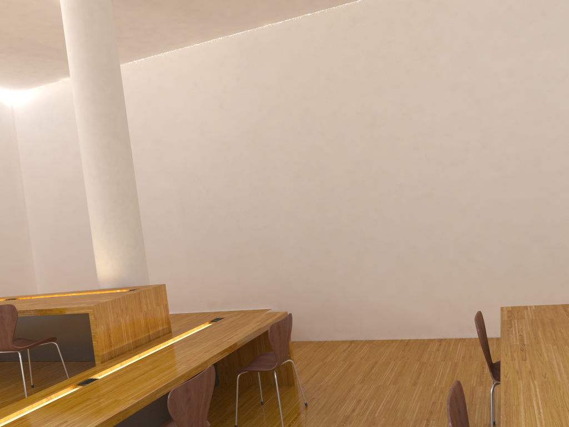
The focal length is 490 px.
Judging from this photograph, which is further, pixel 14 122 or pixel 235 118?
pixel 14 122

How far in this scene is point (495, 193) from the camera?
179 inches

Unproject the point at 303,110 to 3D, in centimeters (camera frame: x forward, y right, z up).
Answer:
(525, 20, 110)

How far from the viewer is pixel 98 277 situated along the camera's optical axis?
4.25 metres

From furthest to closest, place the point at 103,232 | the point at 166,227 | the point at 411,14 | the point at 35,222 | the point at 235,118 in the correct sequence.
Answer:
the point at 35,222
the point at 166,227
the point at 235,118
the point at 411,14
the point at 103,232

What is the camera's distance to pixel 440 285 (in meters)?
4.78

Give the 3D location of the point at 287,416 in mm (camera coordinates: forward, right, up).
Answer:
(3454, 21, -1420)

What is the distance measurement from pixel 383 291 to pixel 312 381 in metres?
1.34

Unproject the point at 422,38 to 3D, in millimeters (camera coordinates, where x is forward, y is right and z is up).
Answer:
(4724, 1318, 1680)

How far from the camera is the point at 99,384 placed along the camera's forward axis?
2743 mm

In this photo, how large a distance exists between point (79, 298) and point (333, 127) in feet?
9.60

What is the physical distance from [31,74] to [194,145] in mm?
2358

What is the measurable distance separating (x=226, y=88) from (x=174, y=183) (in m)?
1.30

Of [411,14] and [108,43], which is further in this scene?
[411,14]

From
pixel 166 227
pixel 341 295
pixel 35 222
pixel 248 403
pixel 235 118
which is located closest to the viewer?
pixel 248 403

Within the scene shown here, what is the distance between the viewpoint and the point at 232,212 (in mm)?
5664

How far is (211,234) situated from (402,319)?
2.35m

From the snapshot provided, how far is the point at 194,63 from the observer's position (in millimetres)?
5761

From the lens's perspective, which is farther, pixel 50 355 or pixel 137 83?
pixel 137 83

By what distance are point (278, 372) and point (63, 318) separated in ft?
6.40

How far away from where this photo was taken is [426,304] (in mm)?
4842

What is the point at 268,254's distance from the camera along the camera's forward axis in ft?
18.1

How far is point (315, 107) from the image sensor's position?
5192mm
